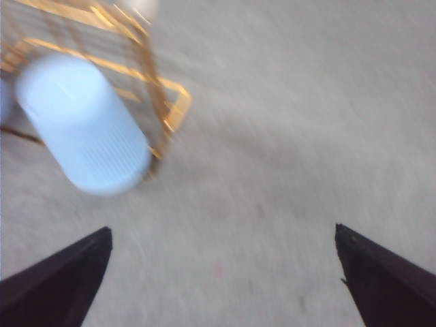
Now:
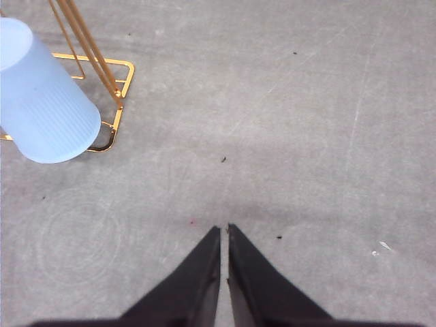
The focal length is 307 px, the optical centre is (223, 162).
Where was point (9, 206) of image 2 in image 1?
[44, 214]
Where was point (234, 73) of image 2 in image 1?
[286, 120]
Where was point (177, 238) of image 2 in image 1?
[197, 285]
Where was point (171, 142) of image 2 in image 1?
[210, 181]
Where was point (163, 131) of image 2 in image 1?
[204, 168]
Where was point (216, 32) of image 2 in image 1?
[277, 72]
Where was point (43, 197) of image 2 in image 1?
[77, 214]
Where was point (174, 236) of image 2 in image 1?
[194, 282]
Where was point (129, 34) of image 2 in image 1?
[190, 57]
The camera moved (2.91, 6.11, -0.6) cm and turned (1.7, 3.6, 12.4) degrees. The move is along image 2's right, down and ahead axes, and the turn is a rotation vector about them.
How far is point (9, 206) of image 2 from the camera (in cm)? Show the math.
In image 1: (44, 214)
Lens distortion: small
Corrected for the turn = (44, 214) rotated by (-1.7, -3.6, -12.4) degrees = (33, 267)
Shift in y = 267 - 206 = 61 px
Pixels from centre = 267 - 162 = 105 px
Depth = (focal length · move down - pixels from centre · move ahead) / shift = (307 · 6.11 - 105 · (-0.6)) / 61 = (1875.77 - (-63)) / 61 = 1938.77 / 61 = 31.8 cm
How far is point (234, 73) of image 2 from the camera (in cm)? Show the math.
In image 1: (286, 120)
Lens distortion: small
Corrected for the turn = (286, 120) rotated by (-1.7, -3.6, -12.4) degrees = (257, 119)
Shift in y = 119 - 73 = 46 px
Pixels from centre = 119 - 162 = -43 px
Depth = (focal length · move down - pixels from centre · move ahead) / shift = (307 · 6.11 - (-43) · (-0.6)) / 46 = (1875.77 - 25.8) / 46 = 1849.97 / 46 = 40.2 cm
